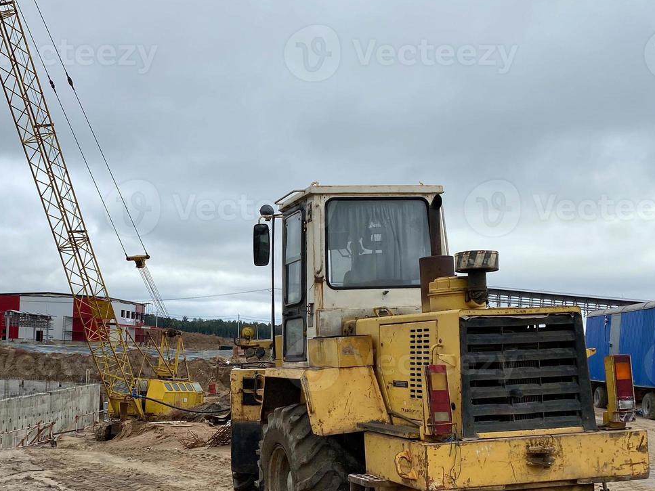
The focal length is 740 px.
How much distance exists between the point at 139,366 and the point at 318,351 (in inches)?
1472

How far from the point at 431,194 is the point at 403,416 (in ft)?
7.96

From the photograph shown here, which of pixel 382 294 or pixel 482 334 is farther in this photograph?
pixel 382 294

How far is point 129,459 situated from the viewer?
1489 cm

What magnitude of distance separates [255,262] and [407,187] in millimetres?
1649

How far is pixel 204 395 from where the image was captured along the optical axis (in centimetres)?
3176

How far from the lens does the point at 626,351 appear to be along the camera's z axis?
73.1 ft

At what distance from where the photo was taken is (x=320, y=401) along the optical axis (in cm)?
565

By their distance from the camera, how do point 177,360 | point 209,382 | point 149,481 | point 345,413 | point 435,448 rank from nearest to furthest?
point 435,448 < point 345,413 < point 149,481 < point 177,360 < point 209,382

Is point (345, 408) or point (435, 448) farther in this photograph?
point (345, 408)

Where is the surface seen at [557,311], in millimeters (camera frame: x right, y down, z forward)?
(1698, 491, 5550)

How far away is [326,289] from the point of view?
6.73 m

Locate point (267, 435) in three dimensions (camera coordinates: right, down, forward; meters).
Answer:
(-0.53, 1.67, 6.55)

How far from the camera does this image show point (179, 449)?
633 inches

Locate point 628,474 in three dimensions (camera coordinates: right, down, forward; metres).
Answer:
(2.09, 1.59, 5.25)

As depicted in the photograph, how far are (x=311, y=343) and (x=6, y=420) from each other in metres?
22.4

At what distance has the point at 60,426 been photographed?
28.6m

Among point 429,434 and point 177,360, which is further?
point 177,360

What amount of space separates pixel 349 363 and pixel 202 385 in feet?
121

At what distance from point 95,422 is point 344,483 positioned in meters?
28.2

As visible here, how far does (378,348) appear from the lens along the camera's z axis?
19.6ft

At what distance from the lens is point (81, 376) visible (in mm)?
42642

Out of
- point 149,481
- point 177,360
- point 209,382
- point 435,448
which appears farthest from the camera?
point 209,382
